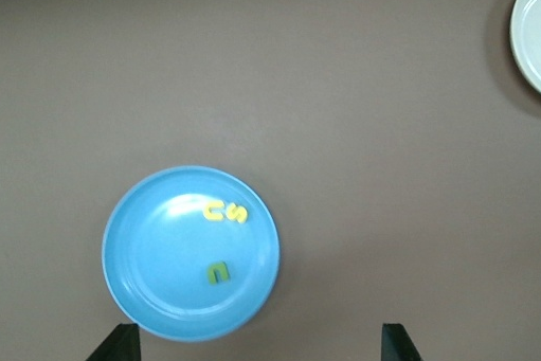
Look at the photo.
Width of the blue plate at column 192, row 249 please.
Options: 78.5 cm | 39.4 cm | 19.7 cm
19.7 cm
Range to the blue plate at column 192, row 249?
Options: 21.9 cm | 48.3 cm | 32.5 cm
48.3 cm
